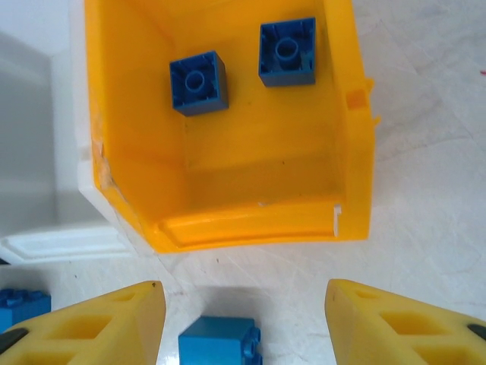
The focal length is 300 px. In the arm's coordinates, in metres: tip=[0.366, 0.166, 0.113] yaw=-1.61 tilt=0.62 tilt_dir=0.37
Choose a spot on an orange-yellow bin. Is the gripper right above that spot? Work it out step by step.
Orange-yellow bin: at (274, 167)
Going straight down, the gripper lands at: (287, 254)
Error right in the image ~ -0.006 m
Error up in the image ~ 0.055 m
Image right, in the arm's axes = (cos(yaw), sin(yaw)) = (cos(-1.61), sin(-1.61)) = (-0.039, -0.999)
Image up, in the arm's axes = (-sin(yaw), cos(yaw)) = (0.999, -0.039)
Move = error right * image right + error up * image up = -0.006 * (-0.039, -0.999) + 0.055 * (0.999, -0.039) = (0.055, 0.004) m
Goal = tip + move = (0.366, 0.166) + (0.055, 0.004) = (0.421, 0.170) m
Distance to move = sqrt(0.055**2 + 0.004**2) = 0.055 m
Lined up (within 0.02 m)? 0.055 >= 0.02, so no
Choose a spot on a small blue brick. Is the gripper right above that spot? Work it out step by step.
Small blue brick: at (198, 76)
Going straight down, the gripper lands at: (287, 254)
Error right in the image ~ -0.048 m
Error up in the image ~ 0.112 m
Image right, in the arm's axes = (cos(yaw), sin(yaw)) = (cos(-1.61), sin(-1.61)) = (-0.039, -0.999)
Image up, in the arm's axes = (-sin(yaw), cos(yaw)) = (0.999, -0.039)
Move = error right * image right + error up * image up = -0.048 * (-0.039, -0.999) + 0.112 * (0.999, -0.039) = (0.114, 0.044) m
Goal = tip + move = (0.366, 0.166) + (0.114, 0.044) = (0.480, 0.210) m
Distance to move = sqrt(0.114**2 + 0.044**2) = 0.122 m
Lined up (within 0.02 m)? 0.122 >= 0.02, so no
